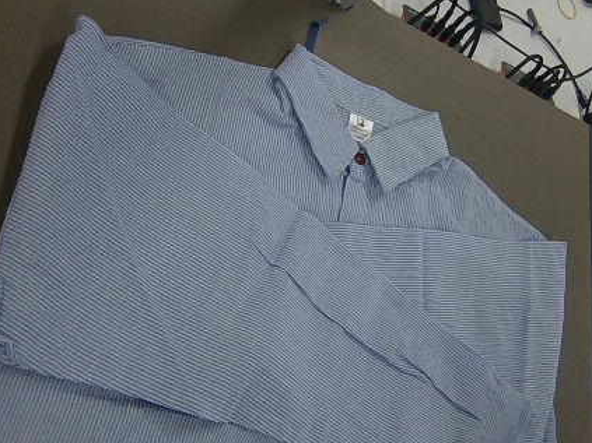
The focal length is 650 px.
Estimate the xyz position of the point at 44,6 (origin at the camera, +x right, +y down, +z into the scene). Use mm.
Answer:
(-180, -154, 464)

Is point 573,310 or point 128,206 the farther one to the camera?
point 573,310

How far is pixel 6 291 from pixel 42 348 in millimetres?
42

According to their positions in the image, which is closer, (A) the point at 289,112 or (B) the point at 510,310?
(A) the point at 289,112

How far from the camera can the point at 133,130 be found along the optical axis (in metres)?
0.48

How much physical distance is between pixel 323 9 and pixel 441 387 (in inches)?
14.16

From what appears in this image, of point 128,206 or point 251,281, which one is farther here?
point 251,281

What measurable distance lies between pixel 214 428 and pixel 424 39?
0.44m

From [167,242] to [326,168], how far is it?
15.9 centimetres

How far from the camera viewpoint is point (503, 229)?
66.2 cm

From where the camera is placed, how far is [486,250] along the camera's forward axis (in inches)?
25.17

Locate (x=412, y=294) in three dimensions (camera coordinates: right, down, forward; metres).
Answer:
(0.103, 0.064, 0.575)

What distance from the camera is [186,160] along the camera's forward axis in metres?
0.49

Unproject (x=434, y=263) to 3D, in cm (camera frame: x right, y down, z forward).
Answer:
(12.7, 3.9, 59.8)

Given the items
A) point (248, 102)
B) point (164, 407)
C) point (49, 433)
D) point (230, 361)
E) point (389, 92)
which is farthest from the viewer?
point (389, 92)

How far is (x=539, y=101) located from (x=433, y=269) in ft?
0.95

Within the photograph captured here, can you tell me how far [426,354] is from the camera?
0.56 metres

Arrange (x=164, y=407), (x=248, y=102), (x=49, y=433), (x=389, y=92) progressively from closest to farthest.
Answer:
(x=49, y=433), (x=164, y=407), (x=248, y=102), (x=389, y=92)

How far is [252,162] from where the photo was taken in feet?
1.72

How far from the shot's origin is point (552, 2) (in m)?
1.01

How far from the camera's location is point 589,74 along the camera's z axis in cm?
101.7

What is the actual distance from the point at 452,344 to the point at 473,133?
0.745ft

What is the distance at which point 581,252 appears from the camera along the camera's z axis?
2.374 ft
